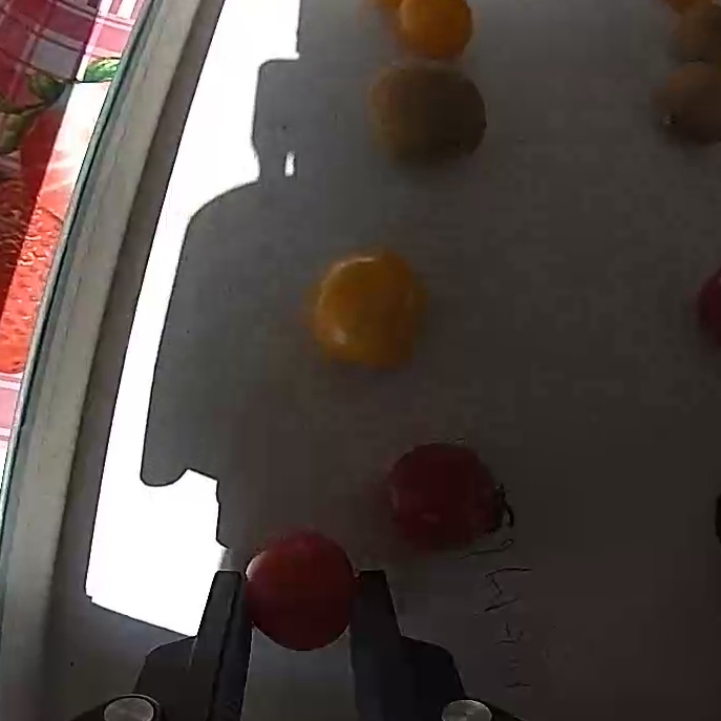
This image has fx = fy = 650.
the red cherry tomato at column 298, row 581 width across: 1.9cm
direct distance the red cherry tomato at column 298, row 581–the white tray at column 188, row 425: 4.2cm
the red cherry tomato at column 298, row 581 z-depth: 11.6cm
